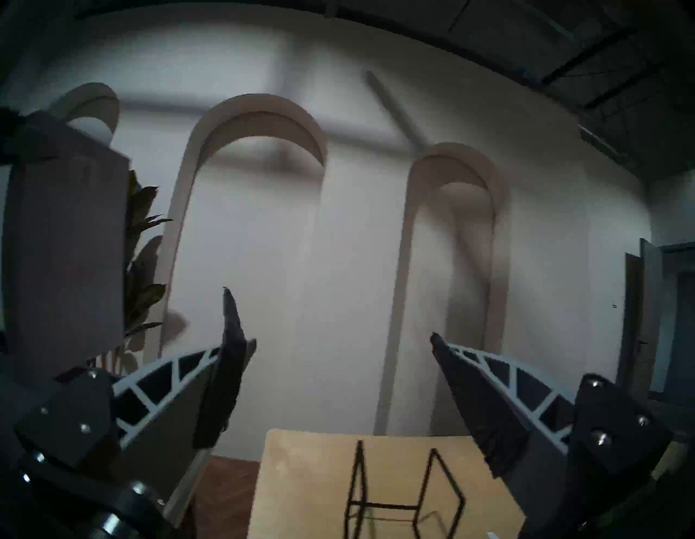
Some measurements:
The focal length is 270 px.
Operator: Estimate how far from the lens the spot at pixel (278, 55) is.
Robot: That's 1.50 m.
Operator: How far apart, point to point, are the spot at pixel (278, 55) and the spot at pixel (170, 74)?
Robot: My estimate is 0.69 m.
Operator: Work out whether the spot at pixel (271, 519) or the spot at pixel (305, 159) is the more distant one.
Robot: It would be the spot at pixel (305, 159).
Operator: Say whether the spot at pixel (189, 285) is located less than 1 m from the camera that shot this.
Robot: No.
